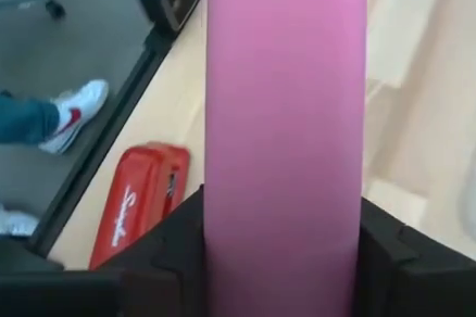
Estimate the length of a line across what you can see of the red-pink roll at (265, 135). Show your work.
Real span ≈ 3.0 cm
Opposite edges: (207, 134), (361, 137)
Span in the image = √((361 − 207)² + (137 − 134)²) = 154 px
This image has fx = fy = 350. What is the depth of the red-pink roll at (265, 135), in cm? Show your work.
Distance from the camera = focal length × real span / span in the image = 350 × 3.0 / 154 = 6.8 cm
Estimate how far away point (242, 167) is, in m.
0.068
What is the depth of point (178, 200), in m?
0.266
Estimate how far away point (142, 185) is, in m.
0.218
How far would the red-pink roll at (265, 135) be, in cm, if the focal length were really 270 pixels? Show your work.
Distance from the camera = focal length × real span / span in the image = 270 × 3.0 / 154 = 5.3 cm
